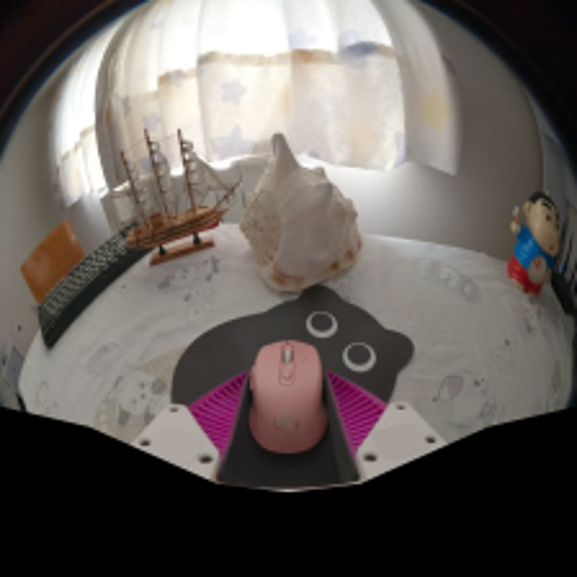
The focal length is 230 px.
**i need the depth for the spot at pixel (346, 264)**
33.3 cm

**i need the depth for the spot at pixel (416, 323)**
24.9 cm

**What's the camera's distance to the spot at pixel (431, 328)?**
24.1 cm

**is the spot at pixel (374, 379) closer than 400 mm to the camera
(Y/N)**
Y

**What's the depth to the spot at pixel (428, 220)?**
57.7 cm

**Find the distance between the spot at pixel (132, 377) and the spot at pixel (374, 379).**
26.9 cm

